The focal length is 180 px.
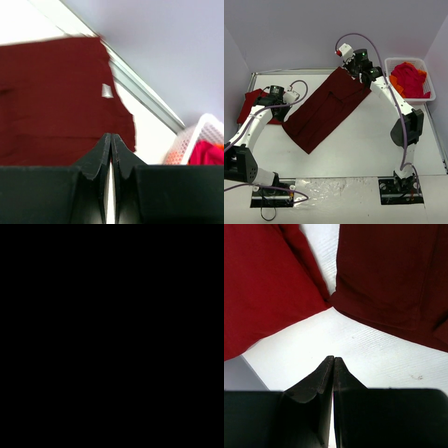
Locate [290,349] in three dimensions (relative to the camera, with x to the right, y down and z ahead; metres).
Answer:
(-0.081, 0.024, 0.324)

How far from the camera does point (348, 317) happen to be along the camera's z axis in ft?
0.838

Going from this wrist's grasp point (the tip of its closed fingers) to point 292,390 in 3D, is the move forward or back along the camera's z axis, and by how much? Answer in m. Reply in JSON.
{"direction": "back", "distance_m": 0.071}

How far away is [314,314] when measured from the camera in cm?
25.5

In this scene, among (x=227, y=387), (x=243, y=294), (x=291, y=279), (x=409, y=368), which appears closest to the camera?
(x=291, y=279)

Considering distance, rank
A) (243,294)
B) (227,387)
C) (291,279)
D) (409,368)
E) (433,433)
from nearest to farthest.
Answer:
(433,433), (291,279), (243,294), (409,368), (227,387)

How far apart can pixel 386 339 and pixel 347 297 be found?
8.5 cm

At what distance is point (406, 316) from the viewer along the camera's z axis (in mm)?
229

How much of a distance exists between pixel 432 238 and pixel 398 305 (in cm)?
7.9

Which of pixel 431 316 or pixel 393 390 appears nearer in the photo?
pixel 393 390

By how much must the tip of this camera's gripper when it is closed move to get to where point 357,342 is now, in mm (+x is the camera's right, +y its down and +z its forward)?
(35, -10, 130)

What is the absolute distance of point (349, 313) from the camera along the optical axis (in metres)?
0.242

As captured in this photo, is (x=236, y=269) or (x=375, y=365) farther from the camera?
(x=375, y=365)

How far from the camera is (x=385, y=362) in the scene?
0.917 ft

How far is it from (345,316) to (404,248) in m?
0.114

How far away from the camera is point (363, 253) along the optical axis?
213mm

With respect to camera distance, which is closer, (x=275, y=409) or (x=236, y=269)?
(x=275, y=409)

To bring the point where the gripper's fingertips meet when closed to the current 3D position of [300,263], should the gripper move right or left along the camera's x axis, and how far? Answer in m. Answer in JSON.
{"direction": "left", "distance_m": 0.042}

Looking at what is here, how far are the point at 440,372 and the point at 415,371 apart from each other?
0.035m

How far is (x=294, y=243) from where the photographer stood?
0.738 feet

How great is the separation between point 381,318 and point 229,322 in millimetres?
231

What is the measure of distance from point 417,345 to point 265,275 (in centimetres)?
22.2

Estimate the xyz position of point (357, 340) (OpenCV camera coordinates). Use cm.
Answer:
(3.3, 0.7, 27.8)

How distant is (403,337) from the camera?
24.9 cm

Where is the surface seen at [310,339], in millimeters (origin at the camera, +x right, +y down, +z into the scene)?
(-42, 7, 302)

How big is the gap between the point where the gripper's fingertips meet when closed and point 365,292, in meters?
0.119

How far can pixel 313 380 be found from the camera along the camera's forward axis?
0.092m
